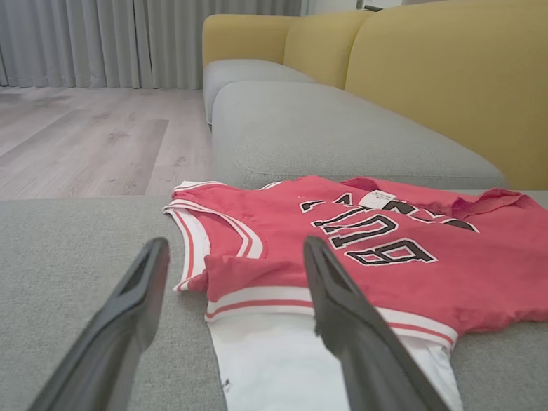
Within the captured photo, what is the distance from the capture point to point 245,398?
17.3 cm

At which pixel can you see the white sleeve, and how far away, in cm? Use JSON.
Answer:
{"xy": [290, 388], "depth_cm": 18.2}

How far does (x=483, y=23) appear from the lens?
2.935 ft

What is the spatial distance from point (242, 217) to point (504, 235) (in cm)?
25.3

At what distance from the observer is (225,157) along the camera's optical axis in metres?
0.722

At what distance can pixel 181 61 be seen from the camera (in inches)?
129.50

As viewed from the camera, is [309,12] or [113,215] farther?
[309,12]

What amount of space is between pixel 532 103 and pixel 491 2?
34.9 cm

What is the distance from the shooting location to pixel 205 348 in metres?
0.200

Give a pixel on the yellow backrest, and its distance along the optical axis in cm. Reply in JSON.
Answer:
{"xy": [522, 79], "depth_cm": 77.0}

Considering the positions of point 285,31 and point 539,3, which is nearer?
point 539,3

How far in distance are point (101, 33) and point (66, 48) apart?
0.361 metres

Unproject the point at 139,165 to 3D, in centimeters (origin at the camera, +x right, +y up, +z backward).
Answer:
(-59.0, 17.9, -147.1)

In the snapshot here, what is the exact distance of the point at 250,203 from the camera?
0.380 m

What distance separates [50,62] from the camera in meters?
3.014

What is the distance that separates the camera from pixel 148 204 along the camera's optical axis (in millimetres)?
381

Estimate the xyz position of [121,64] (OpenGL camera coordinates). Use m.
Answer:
(-1.452, 1.344, -3.169)

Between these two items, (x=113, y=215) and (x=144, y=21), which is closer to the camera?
(x=113, y=215)

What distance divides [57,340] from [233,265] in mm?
119
